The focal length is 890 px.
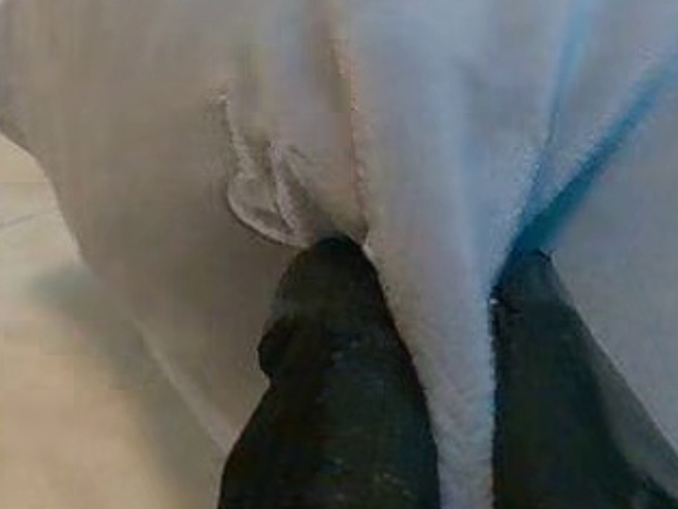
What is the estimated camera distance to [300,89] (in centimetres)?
9.1

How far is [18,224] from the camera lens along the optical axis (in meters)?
0.42

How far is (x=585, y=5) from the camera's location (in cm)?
10.3

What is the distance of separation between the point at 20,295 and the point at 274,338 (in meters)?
0.34

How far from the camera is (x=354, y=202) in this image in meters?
0.08

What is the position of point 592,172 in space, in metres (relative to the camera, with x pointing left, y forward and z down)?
(-0.031, 0.105, -0.010)

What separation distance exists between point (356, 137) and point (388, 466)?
1.25 inches

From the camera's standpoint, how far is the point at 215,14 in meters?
0.11

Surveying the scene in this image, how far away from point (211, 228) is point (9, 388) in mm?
257

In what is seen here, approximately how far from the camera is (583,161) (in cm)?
9.9

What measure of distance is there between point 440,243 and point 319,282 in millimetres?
13

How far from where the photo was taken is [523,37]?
9.4cm

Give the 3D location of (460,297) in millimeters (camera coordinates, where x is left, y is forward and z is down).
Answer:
(-10, 71, 3)

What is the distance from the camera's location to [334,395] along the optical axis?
0.07m

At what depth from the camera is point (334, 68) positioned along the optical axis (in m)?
0.09

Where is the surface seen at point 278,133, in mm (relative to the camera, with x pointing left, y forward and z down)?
(6, 92, -13)
